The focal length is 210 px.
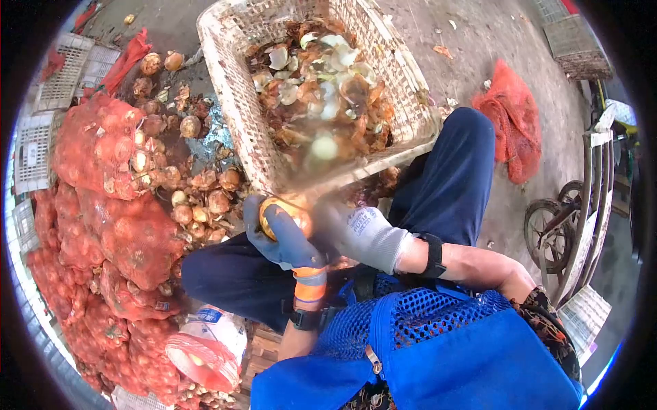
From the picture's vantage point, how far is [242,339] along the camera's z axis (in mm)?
654

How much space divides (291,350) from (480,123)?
46.8 cm

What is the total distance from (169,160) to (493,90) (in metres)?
1.215

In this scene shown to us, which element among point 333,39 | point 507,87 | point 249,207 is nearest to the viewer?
point 249,207

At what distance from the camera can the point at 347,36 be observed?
0.409 metres

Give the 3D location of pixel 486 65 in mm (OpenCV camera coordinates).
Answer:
(640, -570, 495)

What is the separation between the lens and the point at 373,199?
0.608 metres

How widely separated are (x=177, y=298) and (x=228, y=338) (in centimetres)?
38.7

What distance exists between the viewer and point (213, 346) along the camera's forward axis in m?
0.506

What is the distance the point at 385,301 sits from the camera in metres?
0.211

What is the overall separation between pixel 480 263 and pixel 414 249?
0.100 m

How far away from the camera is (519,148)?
0.511 meters

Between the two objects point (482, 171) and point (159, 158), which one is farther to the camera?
point (159, 158)

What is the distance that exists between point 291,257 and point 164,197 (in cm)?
70.0

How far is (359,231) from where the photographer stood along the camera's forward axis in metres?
0.271

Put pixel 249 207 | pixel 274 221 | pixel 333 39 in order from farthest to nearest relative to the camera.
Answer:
pixel 333 39 → pixel 249 207 → pixel 274 221

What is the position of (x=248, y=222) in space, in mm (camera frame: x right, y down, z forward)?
(-110, 18, 289)

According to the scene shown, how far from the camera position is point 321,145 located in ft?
1.605

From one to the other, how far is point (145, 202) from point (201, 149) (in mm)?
290

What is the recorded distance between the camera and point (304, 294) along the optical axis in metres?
0.301

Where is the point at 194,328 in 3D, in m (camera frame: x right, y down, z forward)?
(-0.456, 0.415, 0.539)

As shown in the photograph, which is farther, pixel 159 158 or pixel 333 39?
pixel 159 158

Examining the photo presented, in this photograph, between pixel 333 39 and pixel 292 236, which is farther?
pixel 333 39
